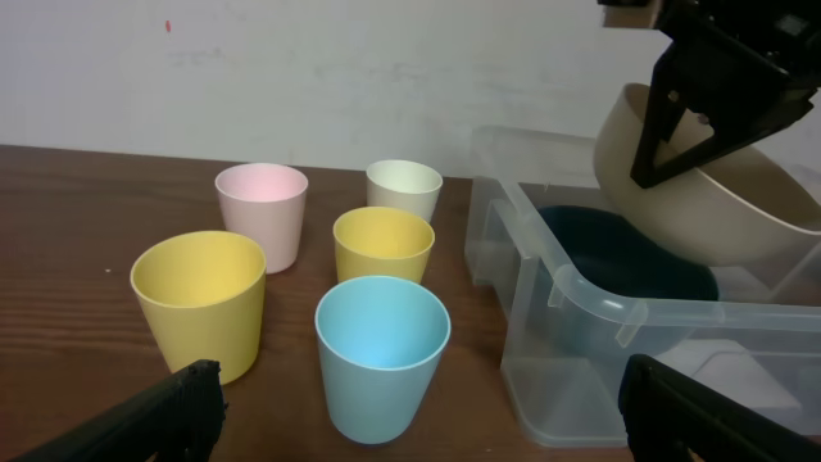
Query: If a person described the ribbed yellow cup @ x=198, y=275 as being to the left of the blue cup @ x=382, y=320 here, did they make an error?
Result: No.
Query: For someone standing in front of the camera and facing it, is the ribbed yellow cup @ x=198, y=275 to their left or right?
Result: Right.
